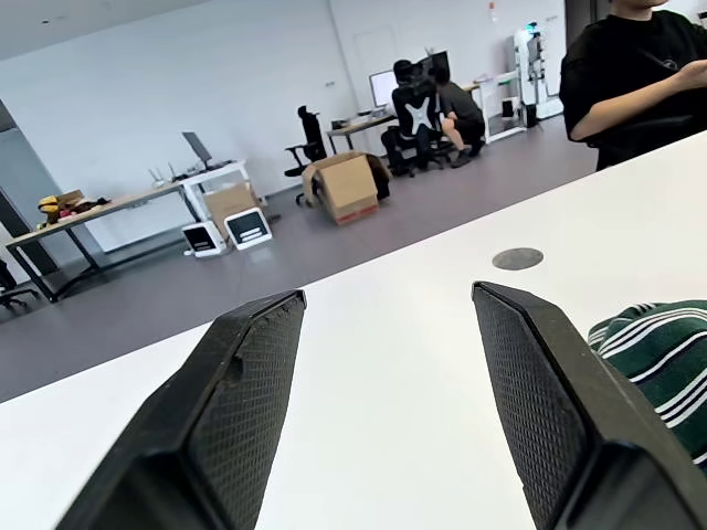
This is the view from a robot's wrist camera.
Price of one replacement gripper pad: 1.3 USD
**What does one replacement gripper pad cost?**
One replacement gripper pad costs 1.3 USD.

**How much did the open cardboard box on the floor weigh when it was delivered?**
The photo can't show what the box weighed when it was delivered.

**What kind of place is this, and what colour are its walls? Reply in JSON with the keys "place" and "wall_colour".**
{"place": "office or workshop", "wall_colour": "white"}

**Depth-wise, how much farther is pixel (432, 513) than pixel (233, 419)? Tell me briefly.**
By about 0.146 m.

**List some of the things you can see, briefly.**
Gripper jaws, striped cloth, people, desks, chairs, monitors, cardboard boxes

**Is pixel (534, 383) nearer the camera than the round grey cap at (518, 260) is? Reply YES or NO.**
YES

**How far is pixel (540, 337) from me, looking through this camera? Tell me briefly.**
Looks like 0.064 m.

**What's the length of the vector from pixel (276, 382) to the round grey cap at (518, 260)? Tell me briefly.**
Around 0.417 m.

